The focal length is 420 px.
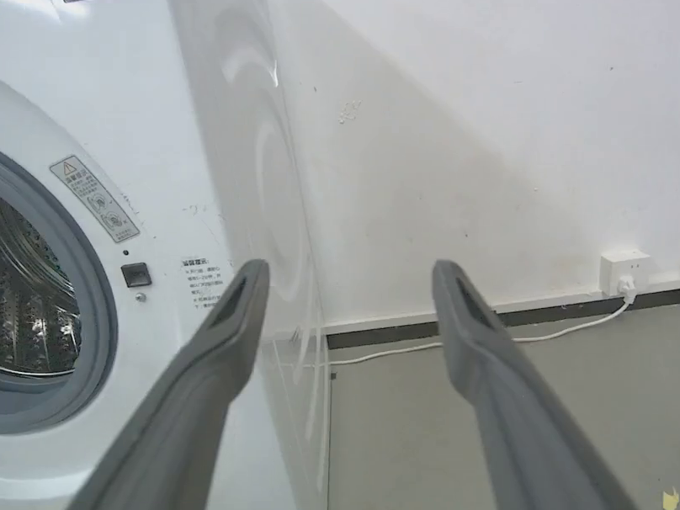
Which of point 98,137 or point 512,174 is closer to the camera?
point 98,137

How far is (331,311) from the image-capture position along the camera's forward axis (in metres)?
0.988

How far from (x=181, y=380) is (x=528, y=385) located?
0.063 metres

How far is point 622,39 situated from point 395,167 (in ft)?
1.608

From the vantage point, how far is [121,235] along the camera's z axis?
35.8cm

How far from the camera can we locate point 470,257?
0.928 m

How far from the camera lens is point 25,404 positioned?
45.8 centimetres

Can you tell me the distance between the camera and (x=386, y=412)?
2.682 feet

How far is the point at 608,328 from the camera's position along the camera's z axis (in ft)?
3.051

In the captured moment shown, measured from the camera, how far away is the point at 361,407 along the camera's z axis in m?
0.837

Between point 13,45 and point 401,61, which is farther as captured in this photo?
point 401,61

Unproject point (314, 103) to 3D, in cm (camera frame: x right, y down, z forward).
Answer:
(-5.1, -30.1, 81.5)

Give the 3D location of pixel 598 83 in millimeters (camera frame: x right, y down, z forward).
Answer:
(510, -338, 796)

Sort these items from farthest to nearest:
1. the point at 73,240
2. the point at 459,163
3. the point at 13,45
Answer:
the point at 459,163 → the point at 73,240 → the point at 13,45

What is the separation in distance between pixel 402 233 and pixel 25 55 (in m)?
0.729

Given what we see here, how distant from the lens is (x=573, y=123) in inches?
32.44

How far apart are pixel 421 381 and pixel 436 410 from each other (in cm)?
8.2

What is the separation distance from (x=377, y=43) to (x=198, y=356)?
0.819 meters

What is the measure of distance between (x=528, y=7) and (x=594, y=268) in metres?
0.575

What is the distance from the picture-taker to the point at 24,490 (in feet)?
1.534

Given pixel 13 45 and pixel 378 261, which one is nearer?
pixel 13 45

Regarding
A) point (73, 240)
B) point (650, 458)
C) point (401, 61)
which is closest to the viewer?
point (73, 240)

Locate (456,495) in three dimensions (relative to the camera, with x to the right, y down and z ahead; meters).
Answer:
(0.181, 0.374, 0.643)
